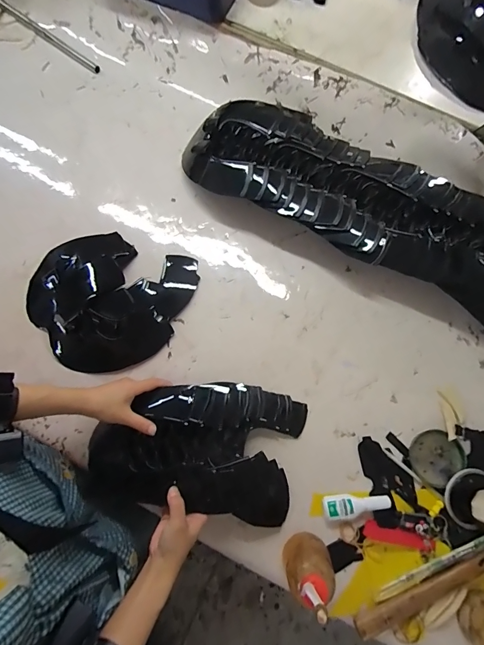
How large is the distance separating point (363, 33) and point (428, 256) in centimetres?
40.0

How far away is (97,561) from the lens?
445 millimetres

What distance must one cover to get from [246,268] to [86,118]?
0.454 metres

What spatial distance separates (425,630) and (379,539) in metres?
0.120

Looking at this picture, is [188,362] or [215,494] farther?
[188,362]

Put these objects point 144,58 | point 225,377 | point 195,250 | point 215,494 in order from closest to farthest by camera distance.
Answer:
point 215,494
point 225,377
point 195,250
point 144,58

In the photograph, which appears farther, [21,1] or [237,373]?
[21,1]

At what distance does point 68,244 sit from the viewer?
59.7cm

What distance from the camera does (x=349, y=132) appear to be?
630 millimetres

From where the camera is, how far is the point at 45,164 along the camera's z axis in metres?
0.694

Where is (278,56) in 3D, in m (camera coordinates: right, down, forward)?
(0.062, -0.454, 0.607)

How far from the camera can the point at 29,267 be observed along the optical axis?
1.982 ft

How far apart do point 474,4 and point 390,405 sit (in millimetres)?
647

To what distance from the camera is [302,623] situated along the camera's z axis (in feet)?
3.399

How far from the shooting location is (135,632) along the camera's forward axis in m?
0.389

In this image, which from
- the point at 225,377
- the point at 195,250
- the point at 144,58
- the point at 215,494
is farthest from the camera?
the point at 144,58

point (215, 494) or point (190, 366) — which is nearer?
point (215, 494)

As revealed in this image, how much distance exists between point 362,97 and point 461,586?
0.754m

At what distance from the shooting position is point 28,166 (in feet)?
2.255

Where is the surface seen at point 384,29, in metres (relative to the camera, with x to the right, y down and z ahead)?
(0.239, -0.493, 0.598)

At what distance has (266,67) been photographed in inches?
24.53

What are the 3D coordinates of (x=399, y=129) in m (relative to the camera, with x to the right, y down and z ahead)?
(0.268, -0.328, 0.604)

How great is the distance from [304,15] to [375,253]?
1.444 ft
